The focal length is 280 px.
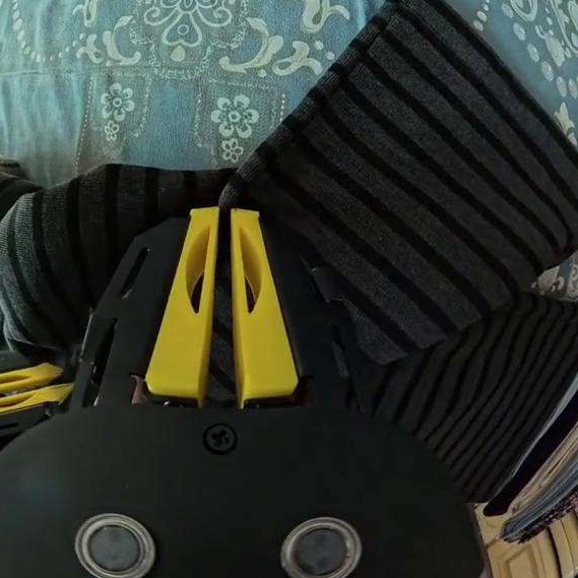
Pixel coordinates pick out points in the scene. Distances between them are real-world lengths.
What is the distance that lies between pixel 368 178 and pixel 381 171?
0.46 inches

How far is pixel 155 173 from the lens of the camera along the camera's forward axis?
16.8 cm

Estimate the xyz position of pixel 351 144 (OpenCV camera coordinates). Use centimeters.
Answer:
(4.9, -9.9, 18.5)

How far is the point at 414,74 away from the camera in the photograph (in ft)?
0.553

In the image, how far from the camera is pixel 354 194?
0.194m

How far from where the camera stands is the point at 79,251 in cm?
16.4

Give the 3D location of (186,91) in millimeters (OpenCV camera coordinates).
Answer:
(-80, -162, 184)

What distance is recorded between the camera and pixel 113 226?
0.543 ft

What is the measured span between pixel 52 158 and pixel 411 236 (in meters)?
0.346

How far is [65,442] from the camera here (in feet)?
0.136

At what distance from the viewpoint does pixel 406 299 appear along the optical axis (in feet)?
0.692

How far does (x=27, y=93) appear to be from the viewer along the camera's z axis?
17.0 centimetres

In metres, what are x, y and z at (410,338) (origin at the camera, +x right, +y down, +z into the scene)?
(0.095, 0.041, 0.216)

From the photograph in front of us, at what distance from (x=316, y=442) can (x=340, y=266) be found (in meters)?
0.161

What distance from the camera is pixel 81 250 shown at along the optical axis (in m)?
0.165

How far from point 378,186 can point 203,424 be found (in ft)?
0.622

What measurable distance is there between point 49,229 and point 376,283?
0.788ft

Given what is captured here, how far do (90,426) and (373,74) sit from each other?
244 millimetres
